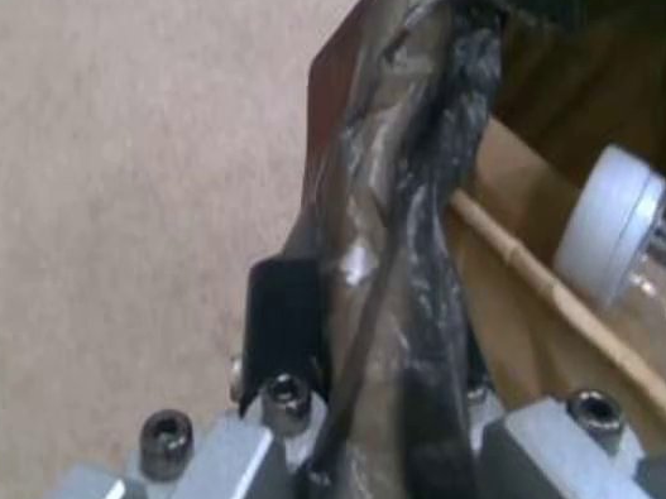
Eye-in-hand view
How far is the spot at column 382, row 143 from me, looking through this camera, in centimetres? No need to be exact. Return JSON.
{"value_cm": 13}
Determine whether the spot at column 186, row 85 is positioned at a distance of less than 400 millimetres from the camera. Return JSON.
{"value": false}
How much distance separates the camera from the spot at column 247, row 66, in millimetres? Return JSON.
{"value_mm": 743}
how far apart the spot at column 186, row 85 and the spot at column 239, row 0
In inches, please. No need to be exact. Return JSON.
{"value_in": 6}
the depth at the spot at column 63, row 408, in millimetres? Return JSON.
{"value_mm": 494}
